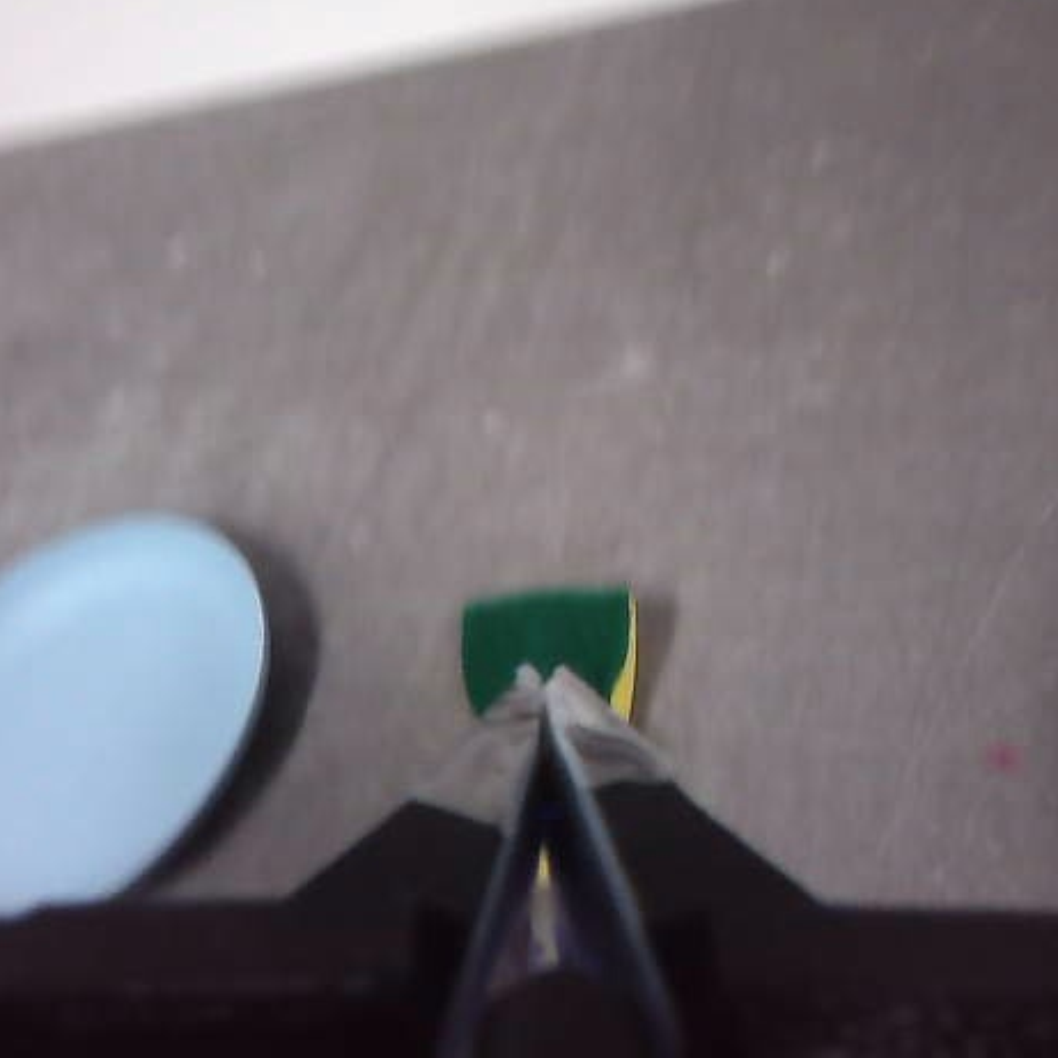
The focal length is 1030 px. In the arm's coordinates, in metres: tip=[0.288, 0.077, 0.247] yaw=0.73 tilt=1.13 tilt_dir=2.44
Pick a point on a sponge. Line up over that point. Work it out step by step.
Sponge: at (547, 641)
Where the gripper would land: below the picture
Gap right in the picture ≈ -0.055 m
Gap up in the picture ≈ 0.149 m
Picture right, in the arm's axes = (cos(yaw), sin(yaw)) = (cos(0.73), sin(0.73)) = (0.745, 0.667)
Picture up, in the arm's axes = (-sin(yaw), cos(yaw)) = (-0.667, 0.745)
Move = gap right * picture right + gap up * picture up = -0.055 * (0.745, 0.667) + 0.149 * (-0.667, 0.745) = (-0.140, 0.074) m
Goal = tip + move = (0.288, 0.077) + (-0.140, 0.074) = (0.148, 0.151) m
Length of the move = sqrt((-0.140)^2 + 0.074^2) = 0.158 m
Lined up already (within 0.02 m)? 0.158 >= 0.02, so no
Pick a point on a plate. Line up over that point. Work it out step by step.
Plate: at (56, 721)
Where the gripper would land: below the picture
Gap right in the picture ≈ -0.300 m
Gap up in the picture ≈ 0.175 m
Picture right, in the arm's axes = (cos(yaw), sin(yaw)) = (cos(0.73), sin(0.73)) = (0.745, 0.667)
Picture up, in the arm's axes = (-sin(yaw), cos(yaw)) = (-0.667, 0.745)
Move = gap right * picture right + gap up * picture up = -0.300 * (0.745, 0.667) + 0.175 * (-0.667, 0.745) = (-0.340, -0.070) m
Goal = tip + move = (0.288, 0.077) + (-0.340, -0.070) = (-0.052, 0.007) m
Length of the move = sqrt((-0.340)^2 + (-0.070)^2) = 0.347 m
Lined up already (within 0.02 m)? 0.347 >= 0.02, so no
